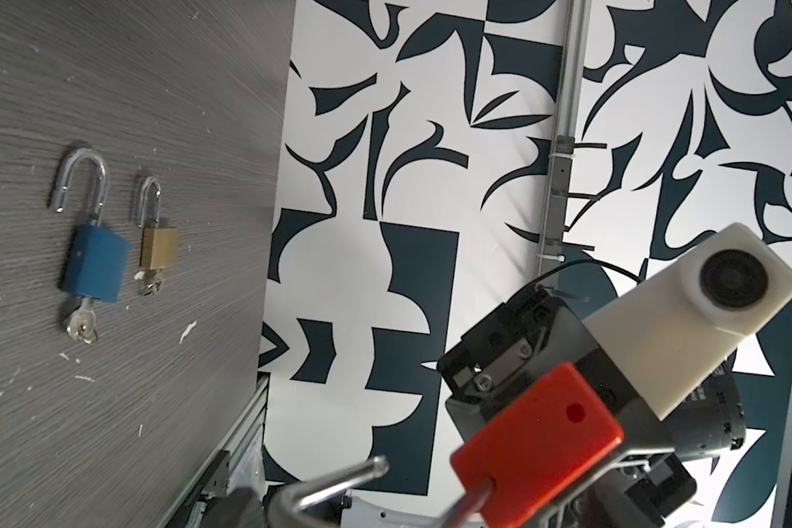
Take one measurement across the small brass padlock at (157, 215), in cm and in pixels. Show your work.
Real size: about 7.7 cm
Endpoints: (155, 177), (161, 283)
Size in the image = sqrt((161 - 155)^2 + (283 - 177)^2) = 106 px
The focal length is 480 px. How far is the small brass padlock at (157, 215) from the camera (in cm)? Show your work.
Depth = focal length * real size / size in the image = 480 * 7.7 / 106 = 34.9 cm
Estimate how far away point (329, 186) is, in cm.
77.5
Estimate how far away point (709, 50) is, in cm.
81.1
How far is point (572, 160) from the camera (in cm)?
77.7
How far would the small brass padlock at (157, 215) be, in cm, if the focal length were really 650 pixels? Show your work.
Depth = focal length * real size / size in the image = 650 * 7.7 / 106 = 47.2 cm
